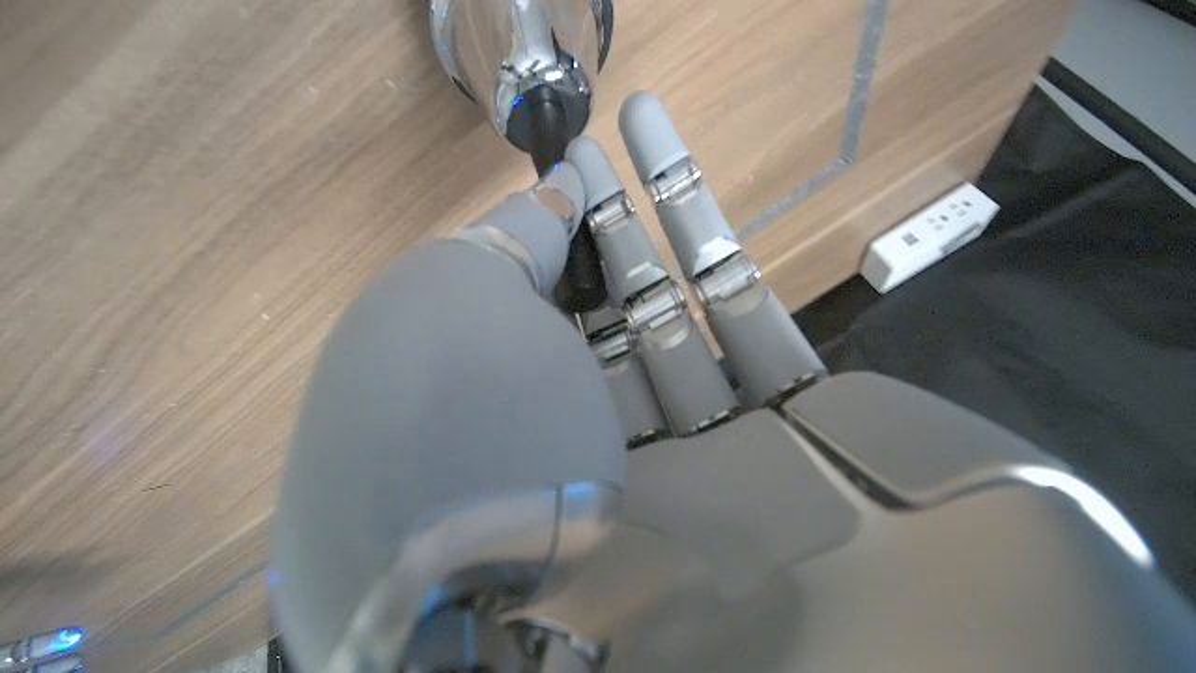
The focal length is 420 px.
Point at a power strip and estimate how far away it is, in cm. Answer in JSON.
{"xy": [935, 229], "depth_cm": 53.8}
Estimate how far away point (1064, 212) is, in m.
0.534
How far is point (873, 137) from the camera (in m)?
0.392
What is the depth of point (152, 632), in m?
0.565
